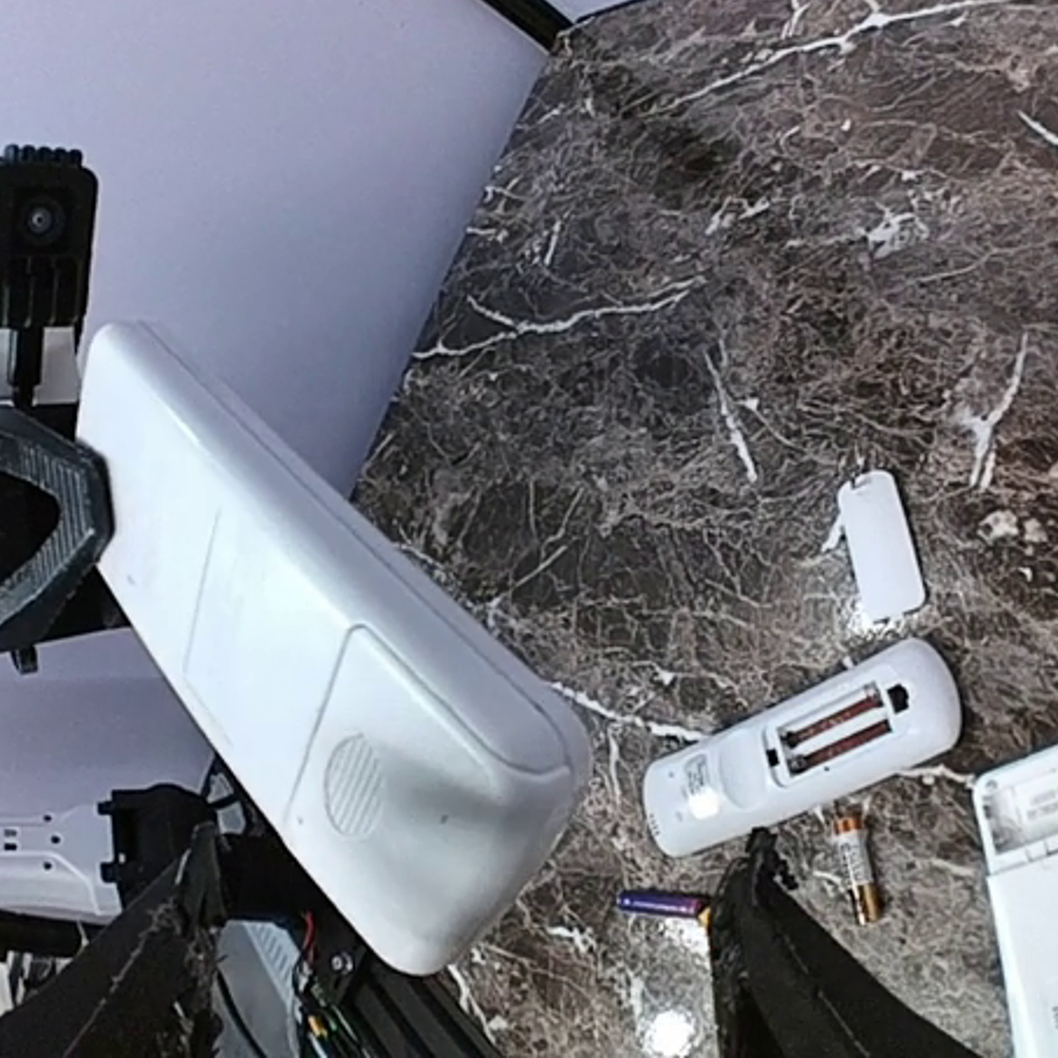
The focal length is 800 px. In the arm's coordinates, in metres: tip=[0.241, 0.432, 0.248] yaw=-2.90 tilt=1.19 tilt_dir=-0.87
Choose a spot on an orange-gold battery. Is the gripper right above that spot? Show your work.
Orange-gold battery: at (851, 837)
Where the gripper would land: (468, 904)
Error right in the image ≈ -0.039 m, after correcting for the viewing angle (in raw pixels, the point is right of the landing spot)
Error up in the image ≈ 0.019 m
Image right, in the arm's axes = (cos(yaw), sin(yaw)) = (cos(-2.90), sin(-2.90)) = (-0.971, -0.239)
Image up, in the arm's axes = (-sin(yaw), cos(yaw)) = (0.239, -0.971)
Move = error right × image right + error up × image up = -0.039 × (-0.971, -0.239) + 0.019 × (0.239, -0.971) = (0.042, -0.009) m
Target = tip + move = (0.241, 0.432) + (0.042, -0.009) = (0.283, 0.423) m
Length of the move = √(0.042² + (-0.009)²) = 0.043 m
Lined up (within 0.02 m)? 0.043 ≥ 0.02, so no
